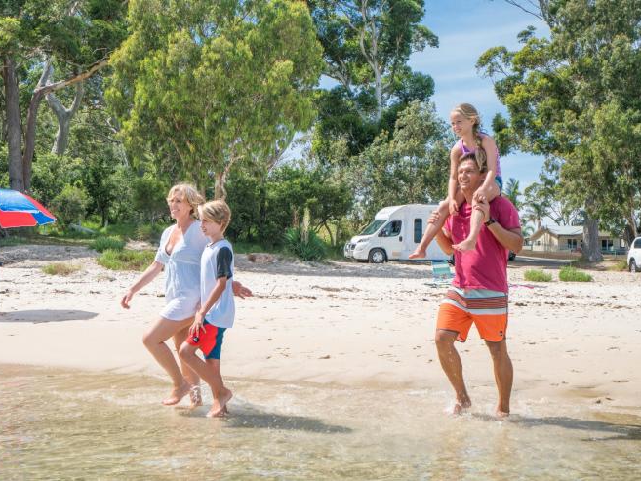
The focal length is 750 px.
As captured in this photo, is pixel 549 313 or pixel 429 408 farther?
pixel 549 313

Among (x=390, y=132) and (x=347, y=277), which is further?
(x=390, y=132)

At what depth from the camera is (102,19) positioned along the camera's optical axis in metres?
29.5

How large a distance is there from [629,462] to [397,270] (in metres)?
20.0

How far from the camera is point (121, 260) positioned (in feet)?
67.2

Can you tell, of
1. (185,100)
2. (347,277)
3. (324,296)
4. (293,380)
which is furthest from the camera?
(185,100)

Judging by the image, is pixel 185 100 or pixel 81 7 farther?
pixel 81 7

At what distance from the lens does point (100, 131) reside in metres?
52.2

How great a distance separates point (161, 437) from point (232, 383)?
1.97 meters

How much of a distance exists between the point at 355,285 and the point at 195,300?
11.3 meters

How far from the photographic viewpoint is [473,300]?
513 cm

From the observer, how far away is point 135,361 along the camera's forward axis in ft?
25.7

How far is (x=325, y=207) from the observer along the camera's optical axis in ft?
123

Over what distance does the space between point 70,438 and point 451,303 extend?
2.70m

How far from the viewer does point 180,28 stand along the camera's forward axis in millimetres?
26384

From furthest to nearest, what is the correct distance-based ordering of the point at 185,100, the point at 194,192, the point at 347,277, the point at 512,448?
the point at 185,100 > the point at 347,277 > the point at 194,192 > the point at 512,448

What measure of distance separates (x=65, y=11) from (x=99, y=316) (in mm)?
21830

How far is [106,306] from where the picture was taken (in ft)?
37.9

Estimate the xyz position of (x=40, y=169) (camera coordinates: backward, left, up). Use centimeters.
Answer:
(-3463, 1292, 329)

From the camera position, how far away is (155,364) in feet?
25.2

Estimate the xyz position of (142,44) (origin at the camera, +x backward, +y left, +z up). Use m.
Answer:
(-26.39, 6.24, 6.90)

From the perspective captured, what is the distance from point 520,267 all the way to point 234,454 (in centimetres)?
2886

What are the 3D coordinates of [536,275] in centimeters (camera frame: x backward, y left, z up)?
(-1964, -563, -92)
